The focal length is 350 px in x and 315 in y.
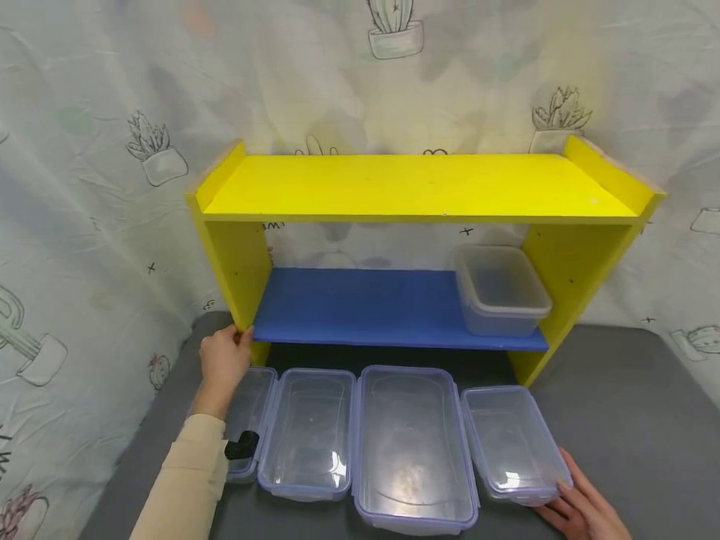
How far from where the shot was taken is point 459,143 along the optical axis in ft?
1.78

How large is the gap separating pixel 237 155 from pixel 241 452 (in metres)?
0.48

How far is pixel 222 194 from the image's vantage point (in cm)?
44.4

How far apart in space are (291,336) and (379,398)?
179 mm

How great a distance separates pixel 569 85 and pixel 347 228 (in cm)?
39.6

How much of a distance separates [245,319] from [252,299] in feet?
0.17

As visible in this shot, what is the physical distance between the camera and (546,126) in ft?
1.75

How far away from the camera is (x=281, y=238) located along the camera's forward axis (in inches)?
27.07

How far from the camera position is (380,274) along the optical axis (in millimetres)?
712

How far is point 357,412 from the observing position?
0.54 meters

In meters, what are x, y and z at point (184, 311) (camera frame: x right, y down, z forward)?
(-0.383, 0.101, 0.743)

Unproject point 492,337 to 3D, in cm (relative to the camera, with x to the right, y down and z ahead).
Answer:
(21.4, 12.2, 58.3)

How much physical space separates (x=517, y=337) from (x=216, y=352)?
0.47 metres

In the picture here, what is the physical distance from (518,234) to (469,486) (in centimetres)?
45.6

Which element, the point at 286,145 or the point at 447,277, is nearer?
the point at 286,145

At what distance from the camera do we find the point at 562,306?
541 millimetres

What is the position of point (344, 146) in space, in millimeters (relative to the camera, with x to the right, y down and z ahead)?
(-25, -215, 551)

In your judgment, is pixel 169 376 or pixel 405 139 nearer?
pixel 405 139

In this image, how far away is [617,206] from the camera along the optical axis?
409 mm

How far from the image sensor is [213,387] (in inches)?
18.60
